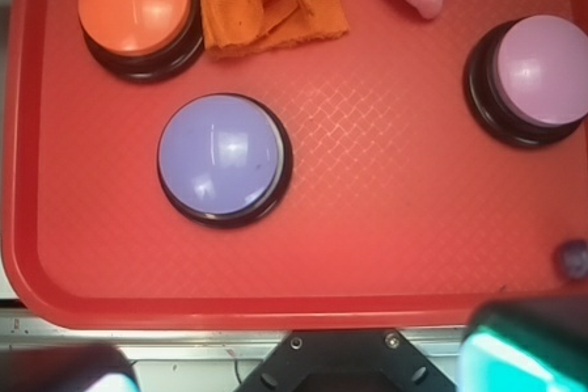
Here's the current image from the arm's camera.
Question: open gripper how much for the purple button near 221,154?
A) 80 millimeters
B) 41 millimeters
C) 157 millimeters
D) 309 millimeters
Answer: A

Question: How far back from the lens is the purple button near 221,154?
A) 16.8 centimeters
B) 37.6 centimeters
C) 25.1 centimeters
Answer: C

